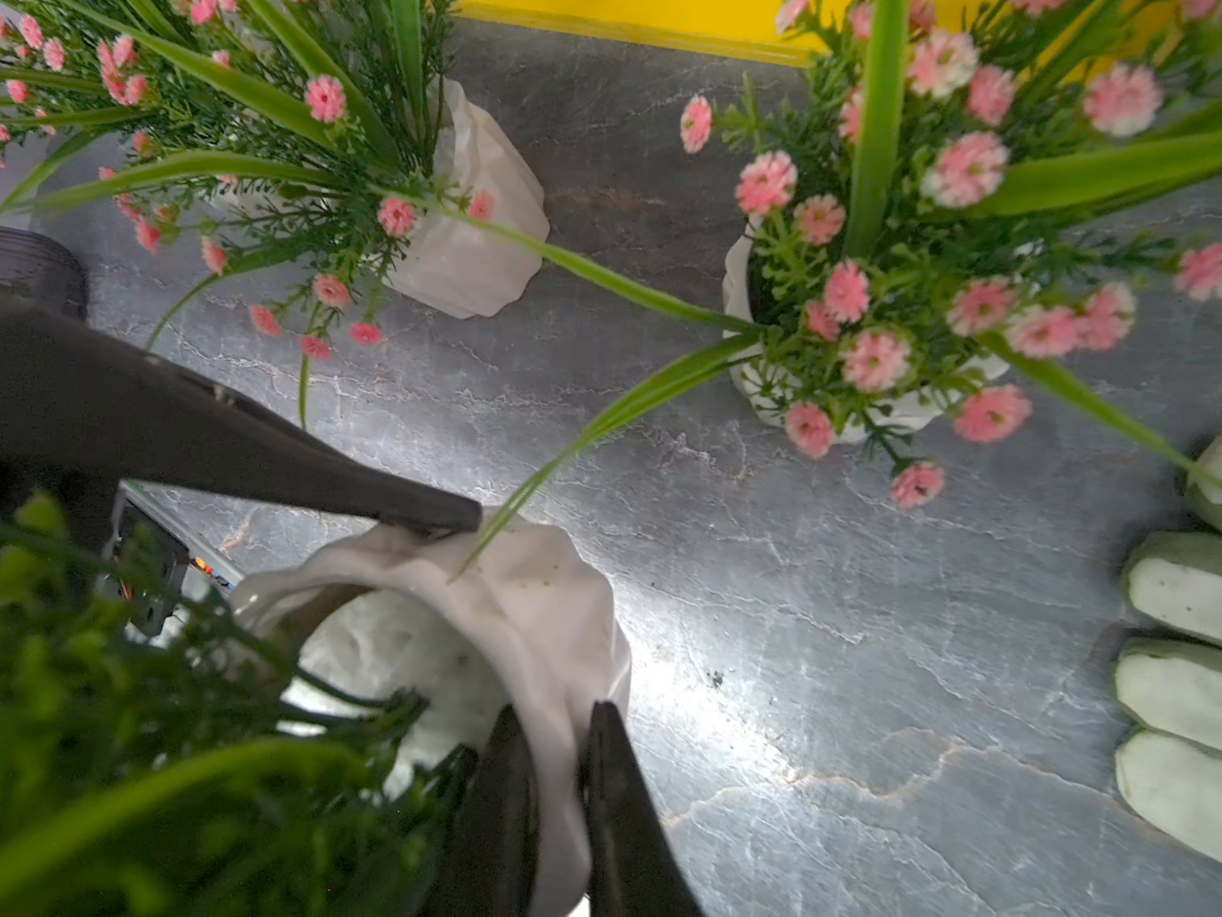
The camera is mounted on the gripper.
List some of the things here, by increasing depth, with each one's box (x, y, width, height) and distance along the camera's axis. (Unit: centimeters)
1. pink flower plant: [954, 384, 78, 59]; 9.3 cm
2. pink flower plant: [736, 151, 61, 65]; 9.7 cm
3. pink flower plant: [891, 462, 55, 48]; 10.5 cm
4. pink flower plant: [784, 402, 50, 57]; 10.6 cm
5. pink flower plant: [794, 194, 52, 52]; 11.5 cm
6. pink flower plant: [306, 75, 41, 49]; 14.7 cm
7. white flower pot: [384, 79, 166, 239]; 24.1 cm

